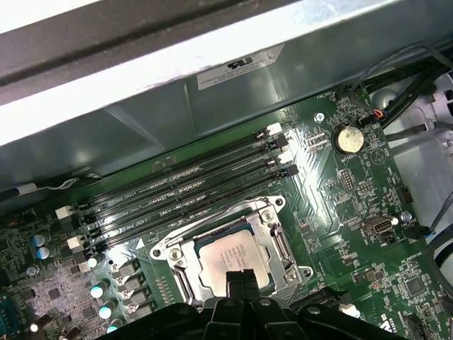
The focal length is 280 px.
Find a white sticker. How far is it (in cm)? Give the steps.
Location: (235, 69)
Edge pixels: (197, 82), (280, 52)
Apparent size = sqrt((280 - 197)^2 + (82 - 52)^2) = 88 px
Actual size: about 3.0 cm
Distance from the camera = focal length * actual size / apparent size = 280 * 3.0 / 88 = 9.5 cm
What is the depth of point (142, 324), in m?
0.094
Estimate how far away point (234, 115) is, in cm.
17.3
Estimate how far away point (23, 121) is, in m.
0.051
